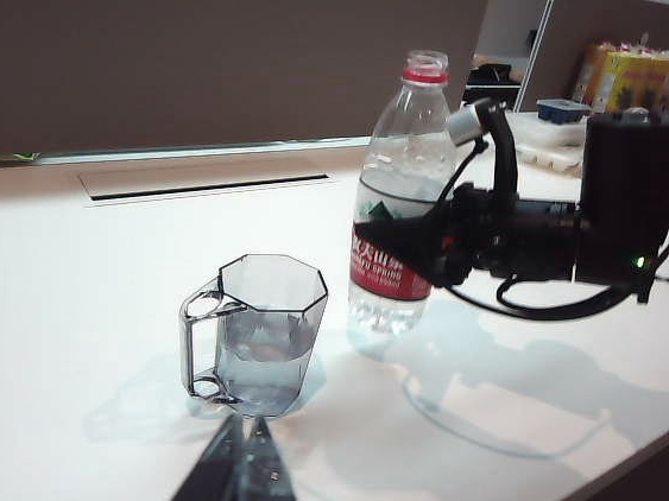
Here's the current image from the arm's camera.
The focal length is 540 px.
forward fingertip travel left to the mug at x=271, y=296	0.276 m
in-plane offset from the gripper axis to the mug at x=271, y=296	left: 0.015 m and down: 0.178 m
